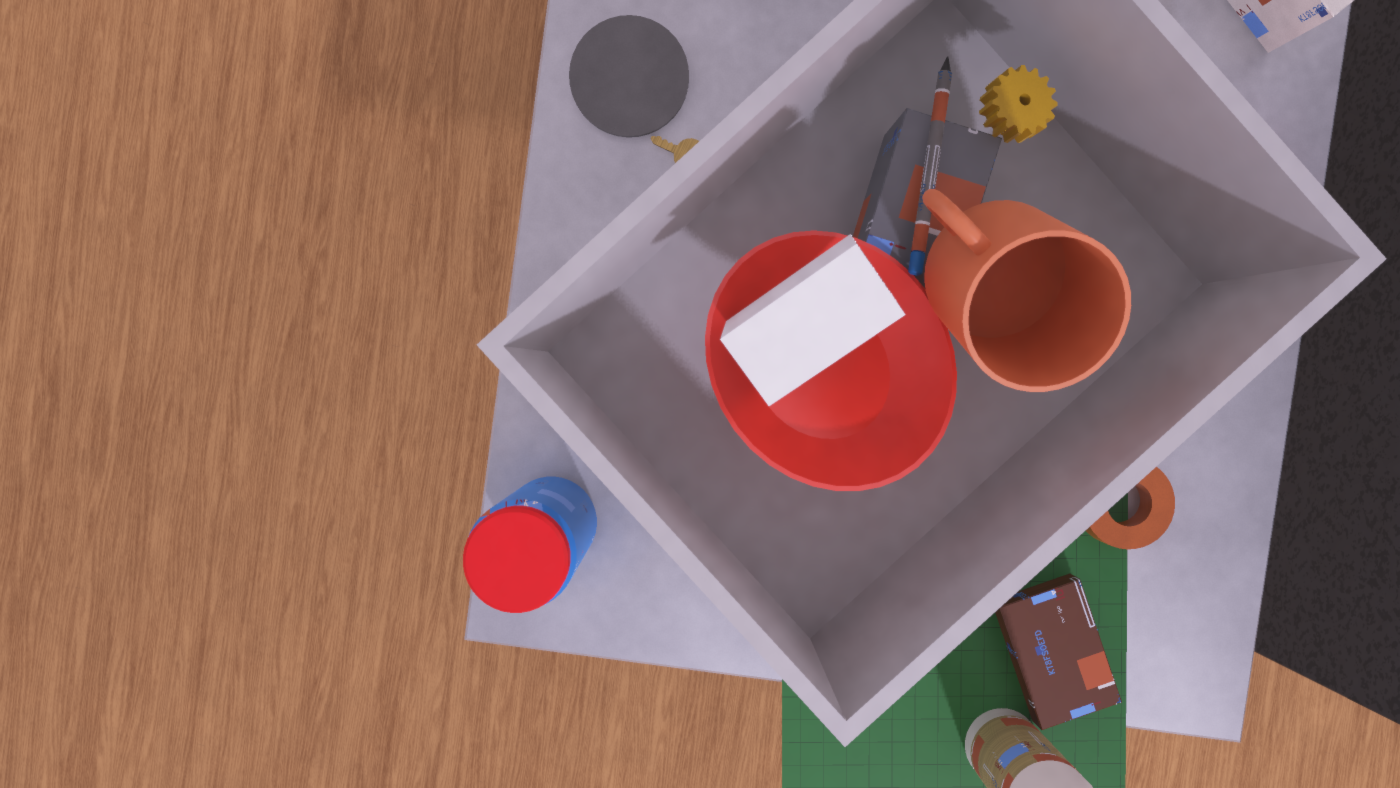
Along the camera's viewing axis, the jar @ column 529, row 545 is 56 centimetres out.
In camera coordinates, the box @ column 1057, row 652 has a depth of 69 centimetres.
In camera coordinates, the mug @ column 1026, row 294 has a depth of 61 centimetres.
The image puts the pen @ column 930, row 168 at a depth of 62 centimetres.
As far as I can tell, the spot at column 925, row 371 is 62 centimetres from the camera.
From the lens, the spot at column 1019, row 594 is about 71 centimetres away.
